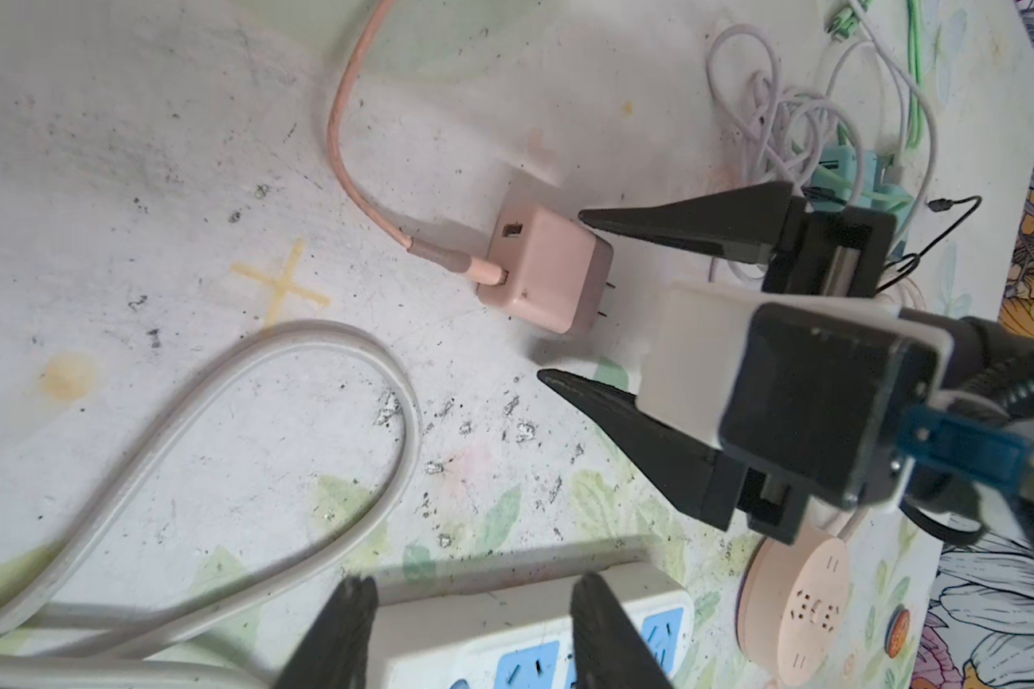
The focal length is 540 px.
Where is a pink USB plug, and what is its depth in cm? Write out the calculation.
Location: (553, 256)
Edge pixels: (489, 245), (603, 290)
Span in the image = √((603 − 489)² + (290 − 245)²) = 123 px
True span ≈ 5.0 cm
Depth = focal length × true span / span in the image = 540 × 5.0 / 123 = 22.0 cm
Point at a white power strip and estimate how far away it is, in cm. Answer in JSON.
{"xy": [468, 675], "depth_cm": 20.8}
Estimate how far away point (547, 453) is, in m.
0.255
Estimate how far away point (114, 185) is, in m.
0.151
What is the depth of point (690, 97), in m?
0.281
